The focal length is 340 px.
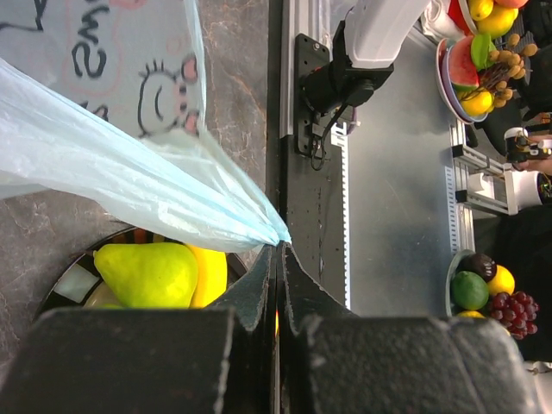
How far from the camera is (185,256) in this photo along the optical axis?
304 mm

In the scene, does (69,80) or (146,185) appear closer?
(146,185)

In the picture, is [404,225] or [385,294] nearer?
[385,294]

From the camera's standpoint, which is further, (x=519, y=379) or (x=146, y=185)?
(x=146, y=185)

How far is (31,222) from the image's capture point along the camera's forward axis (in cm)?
29.5

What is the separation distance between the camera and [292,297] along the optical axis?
3.45 inches

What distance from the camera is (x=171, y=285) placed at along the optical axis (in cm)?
28.4

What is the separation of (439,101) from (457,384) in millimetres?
900

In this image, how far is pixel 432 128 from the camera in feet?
2.514

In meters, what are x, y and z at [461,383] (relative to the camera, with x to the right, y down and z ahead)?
(0.016, 0.016, 0.030)

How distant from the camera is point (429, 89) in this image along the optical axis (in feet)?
2.573

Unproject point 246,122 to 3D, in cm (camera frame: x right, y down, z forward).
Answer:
(-4.6, -11.6, 45.4)

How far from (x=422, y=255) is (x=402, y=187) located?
0.142 metres

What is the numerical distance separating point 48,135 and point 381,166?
575 millimetres

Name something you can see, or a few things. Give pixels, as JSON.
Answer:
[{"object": "film", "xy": [112, 168]}]

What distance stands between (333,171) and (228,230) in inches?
16.52

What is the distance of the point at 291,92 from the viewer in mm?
505

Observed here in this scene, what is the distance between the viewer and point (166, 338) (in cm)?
3.2
